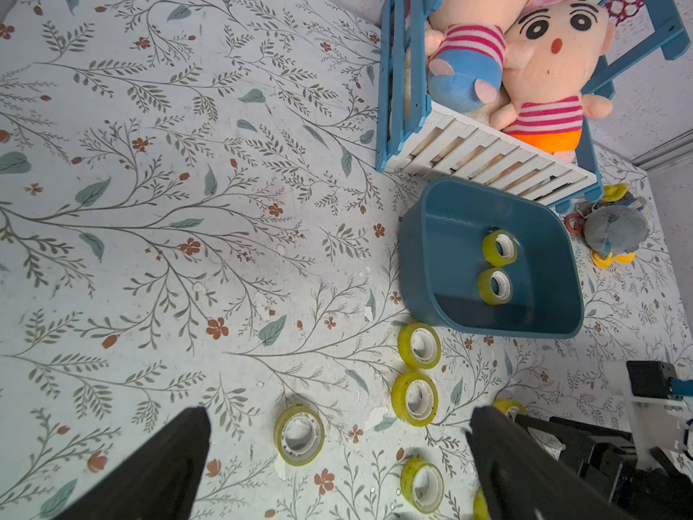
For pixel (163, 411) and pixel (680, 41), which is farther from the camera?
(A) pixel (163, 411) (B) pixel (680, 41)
(B)
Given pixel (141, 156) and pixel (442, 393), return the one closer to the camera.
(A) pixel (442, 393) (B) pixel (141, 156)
(B)
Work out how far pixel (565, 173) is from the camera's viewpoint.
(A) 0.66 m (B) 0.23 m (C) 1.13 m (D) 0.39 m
(D)
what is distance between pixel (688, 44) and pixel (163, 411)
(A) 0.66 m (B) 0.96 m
(A)
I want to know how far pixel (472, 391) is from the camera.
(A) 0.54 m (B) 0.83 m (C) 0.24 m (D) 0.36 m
(D)
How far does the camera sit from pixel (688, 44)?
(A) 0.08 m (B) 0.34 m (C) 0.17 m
(B)
